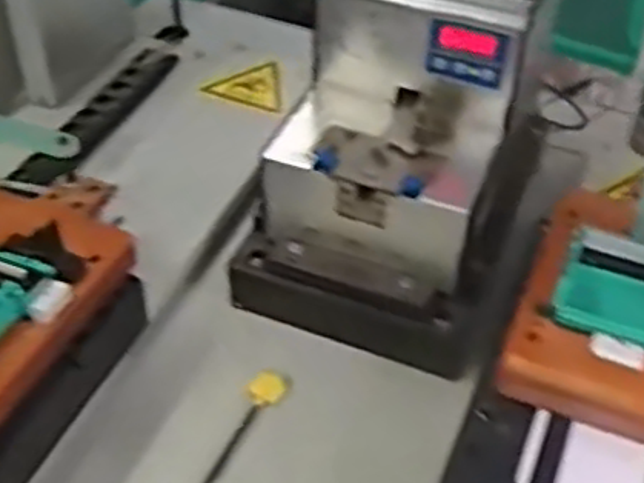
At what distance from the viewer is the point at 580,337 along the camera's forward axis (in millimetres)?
447

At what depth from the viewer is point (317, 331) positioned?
568mm

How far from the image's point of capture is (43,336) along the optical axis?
1.464 ft

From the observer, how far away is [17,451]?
17.29 inches

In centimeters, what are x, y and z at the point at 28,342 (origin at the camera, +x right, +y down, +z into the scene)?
(-13.7, 4.7, 44.1)

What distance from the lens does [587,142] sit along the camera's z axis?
0.705m

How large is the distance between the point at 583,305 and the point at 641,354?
3.7 cm

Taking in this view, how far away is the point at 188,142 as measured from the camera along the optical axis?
0.686 metres

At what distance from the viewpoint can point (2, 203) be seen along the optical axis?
1.694ft

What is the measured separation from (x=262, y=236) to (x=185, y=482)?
0.154m

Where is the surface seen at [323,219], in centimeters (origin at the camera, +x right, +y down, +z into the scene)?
(0.1, -1.3, 54.0)

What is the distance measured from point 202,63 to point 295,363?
0.330 metres

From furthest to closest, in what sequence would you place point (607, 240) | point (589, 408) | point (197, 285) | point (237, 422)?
1. point (197, 285)
2. point (237, 422)
3. point (607, 240)
4. point (589, 408)

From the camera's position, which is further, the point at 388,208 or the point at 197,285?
the point at 197,285

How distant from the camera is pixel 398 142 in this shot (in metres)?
0.526

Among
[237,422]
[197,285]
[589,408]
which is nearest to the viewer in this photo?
[589,408]

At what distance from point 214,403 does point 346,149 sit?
0.163 m

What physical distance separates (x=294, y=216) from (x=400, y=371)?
0.112 m

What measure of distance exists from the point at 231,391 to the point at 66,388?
0.104 metres

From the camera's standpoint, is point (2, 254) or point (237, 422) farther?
point (237, 422)

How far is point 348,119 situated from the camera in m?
0.553

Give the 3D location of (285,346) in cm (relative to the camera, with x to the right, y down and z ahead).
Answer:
(-2.2, 6.4, 56.3)

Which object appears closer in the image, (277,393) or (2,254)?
(2,254)
